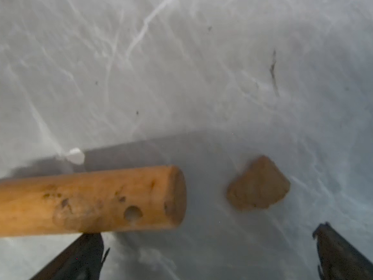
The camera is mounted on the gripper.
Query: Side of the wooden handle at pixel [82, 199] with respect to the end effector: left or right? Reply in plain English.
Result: Aligning the TCP with the wooden handle at pixel [82, 199] requires a shift to the left.
